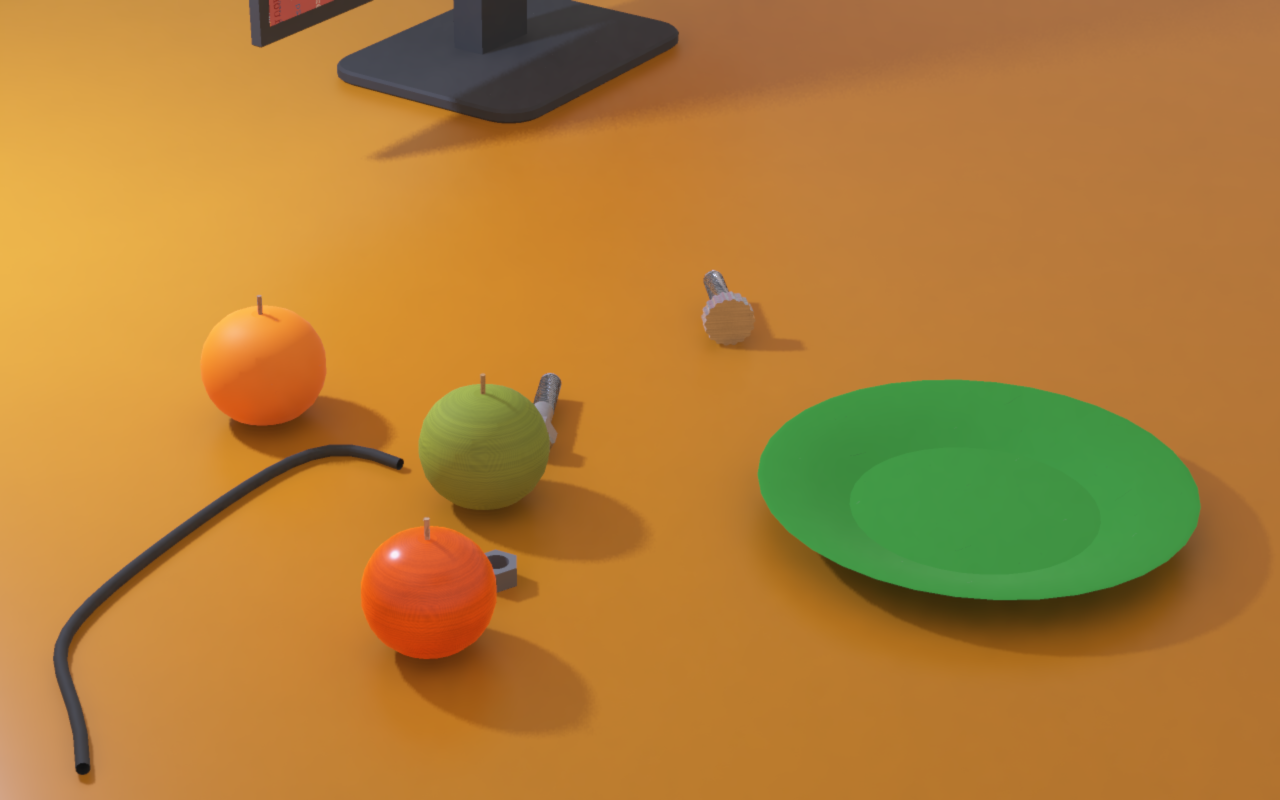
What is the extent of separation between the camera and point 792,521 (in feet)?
3.79

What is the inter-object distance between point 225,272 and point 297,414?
0.678 ft

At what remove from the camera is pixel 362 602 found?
3.515 feet

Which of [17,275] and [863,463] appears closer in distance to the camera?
[863,463]

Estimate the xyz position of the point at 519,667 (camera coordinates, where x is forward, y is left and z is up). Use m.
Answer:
(1.077, 0.053, -0.118)

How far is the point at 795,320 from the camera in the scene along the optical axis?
4.555ft

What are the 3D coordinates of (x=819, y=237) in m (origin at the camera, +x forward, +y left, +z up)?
(1.491, -0.110, 0.099)

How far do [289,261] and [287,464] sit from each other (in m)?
0.25

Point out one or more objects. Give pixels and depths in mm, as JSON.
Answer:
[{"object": "bolt", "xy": [725, 312], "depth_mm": 1349}]

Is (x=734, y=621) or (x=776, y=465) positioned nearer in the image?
(x=734, y=621)

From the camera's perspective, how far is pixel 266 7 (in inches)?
59.52

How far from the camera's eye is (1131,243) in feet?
4.88

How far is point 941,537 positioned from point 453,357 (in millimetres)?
314

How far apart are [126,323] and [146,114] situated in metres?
0.32

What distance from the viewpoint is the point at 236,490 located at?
1.20 m

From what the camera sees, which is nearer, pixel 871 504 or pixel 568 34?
pixel 871 504

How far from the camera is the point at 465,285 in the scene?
1.42 meters

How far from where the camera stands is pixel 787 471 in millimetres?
1203
